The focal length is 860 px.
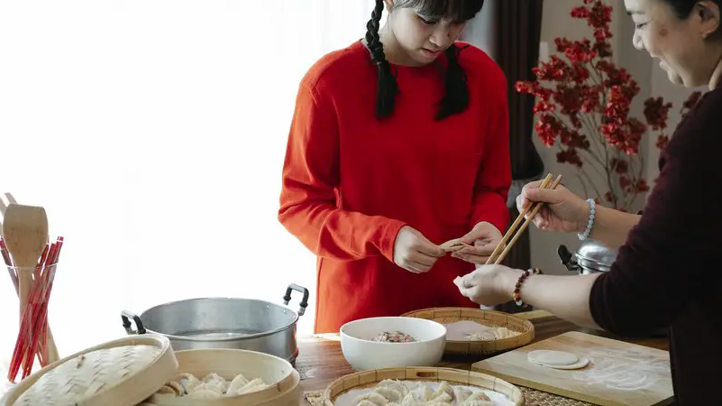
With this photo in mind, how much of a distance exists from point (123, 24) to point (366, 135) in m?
1.41

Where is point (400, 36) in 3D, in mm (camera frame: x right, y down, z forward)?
(100, -418, 2162)

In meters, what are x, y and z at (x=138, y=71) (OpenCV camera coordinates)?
(-0.83, -0.49, 3.22)

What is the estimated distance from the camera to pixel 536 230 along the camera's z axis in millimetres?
4150

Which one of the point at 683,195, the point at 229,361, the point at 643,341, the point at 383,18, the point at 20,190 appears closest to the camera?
the point at 683,195

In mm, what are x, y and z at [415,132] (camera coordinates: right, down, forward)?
(142, -182, 2212)

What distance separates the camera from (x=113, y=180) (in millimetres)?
3221

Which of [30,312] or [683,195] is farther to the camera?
[30,312]

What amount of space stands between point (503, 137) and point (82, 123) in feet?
5.25

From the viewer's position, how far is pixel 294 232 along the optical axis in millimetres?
2164

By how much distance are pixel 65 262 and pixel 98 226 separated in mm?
174

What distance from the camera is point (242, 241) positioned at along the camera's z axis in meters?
3.47

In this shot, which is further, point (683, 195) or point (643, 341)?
point (643, 341)

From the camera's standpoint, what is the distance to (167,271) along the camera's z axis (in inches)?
132

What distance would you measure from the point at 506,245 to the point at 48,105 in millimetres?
1897

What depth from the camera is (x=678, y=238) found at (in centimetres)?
124

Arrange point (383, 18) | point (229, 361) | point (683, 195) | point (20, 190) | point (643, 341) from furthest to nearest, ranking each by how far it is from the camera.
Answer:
point (383, 18), point (20, 190), point (643, 341), point (229, 361), point (683, 195)

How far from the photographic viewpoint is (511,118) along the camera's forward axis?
383 cm

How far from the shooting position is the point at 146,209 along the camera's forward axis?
330cm

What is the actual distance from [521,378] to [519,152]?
2.28m

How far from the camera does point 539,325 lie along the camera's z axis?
2112 millimetres

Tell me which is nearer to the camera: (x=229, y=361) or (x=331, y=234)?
(x=229, y=361)

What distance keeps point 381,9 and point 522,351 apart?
1000 millimetres
